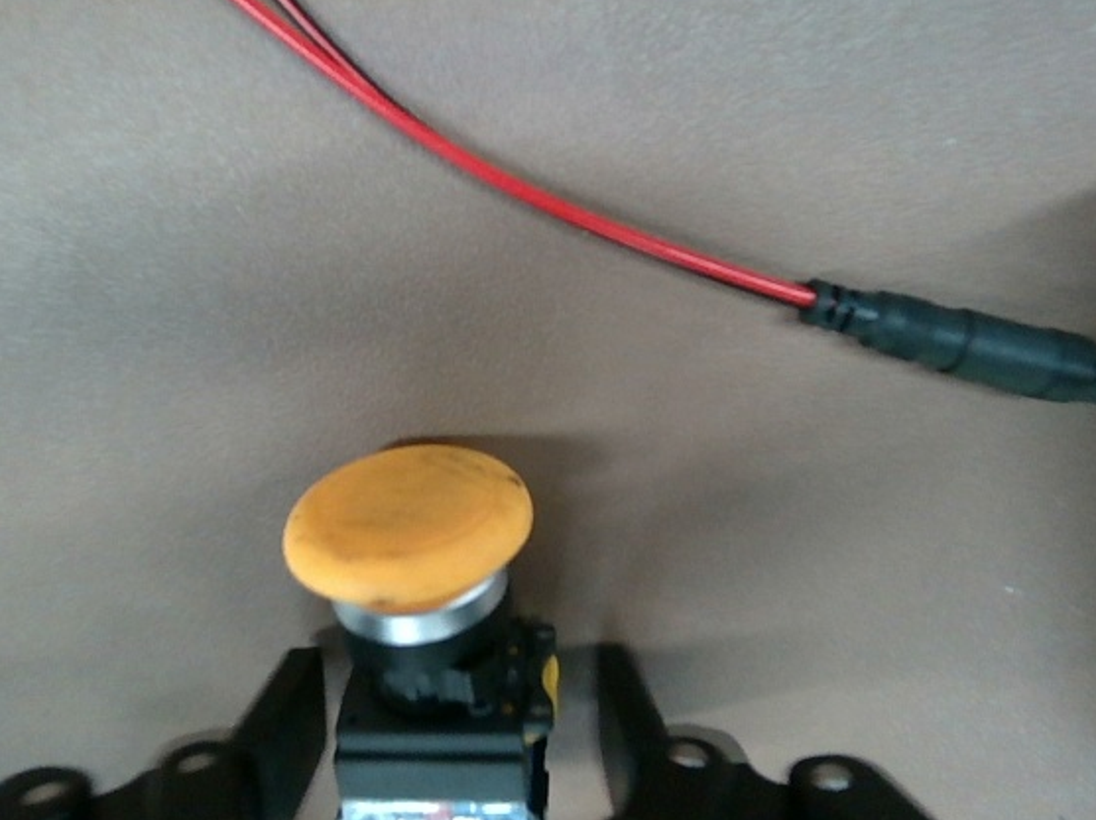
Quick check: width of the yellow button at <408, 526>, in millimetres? 36mm.
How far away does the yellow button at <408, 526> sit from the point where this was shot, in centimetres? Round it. 11cm.
